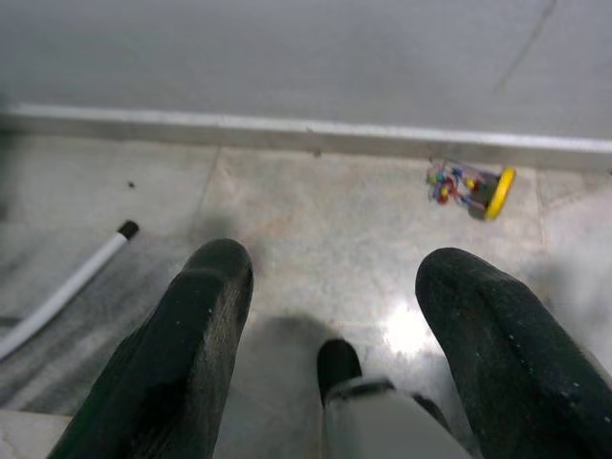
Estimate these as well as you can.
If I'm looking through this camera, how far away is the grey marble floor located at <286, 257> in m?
0.669 metres
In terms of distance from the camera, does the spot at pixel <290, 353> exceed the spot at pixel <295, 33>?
yes
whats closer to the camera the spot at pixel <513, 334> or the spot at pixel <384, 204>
the spot at pixel <513, 334>
